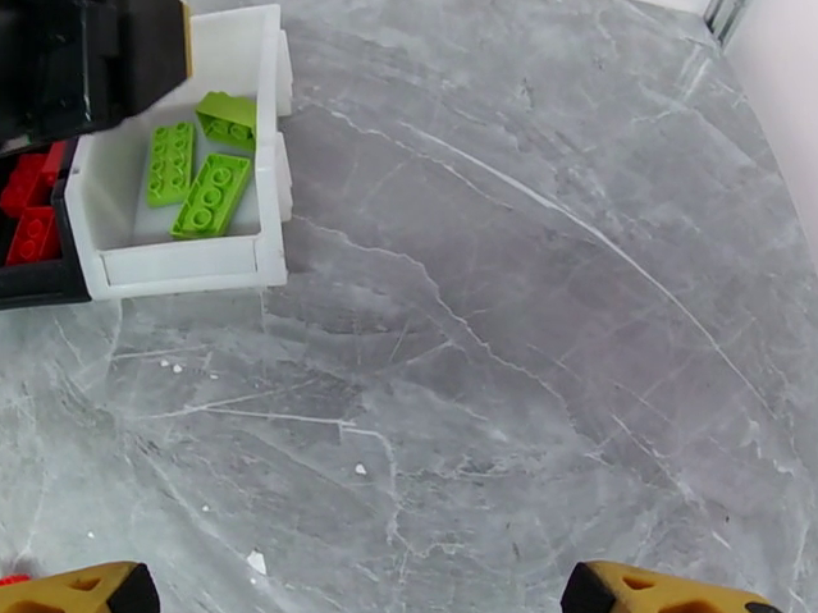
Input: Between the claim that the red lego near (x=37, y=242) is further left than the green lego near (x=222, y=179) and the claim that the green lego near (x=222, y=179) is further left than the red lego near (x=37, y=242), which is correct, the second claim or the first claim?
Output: the first claim
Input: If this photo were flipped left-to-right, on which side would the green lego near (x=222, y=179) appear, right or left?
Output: right
